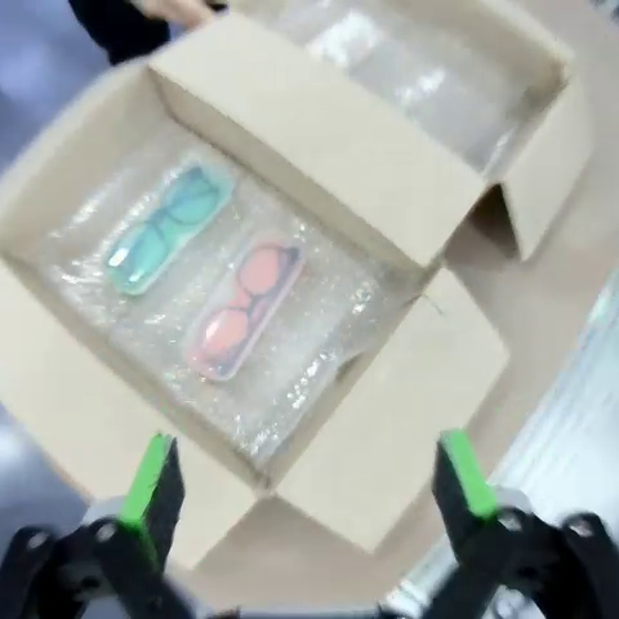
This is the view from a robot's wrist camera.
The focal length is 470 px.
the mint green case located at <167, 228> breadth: 0.050 metres
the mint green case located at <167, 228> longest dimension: 0.163 metres
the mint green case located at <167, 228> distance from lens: 0.467 metres
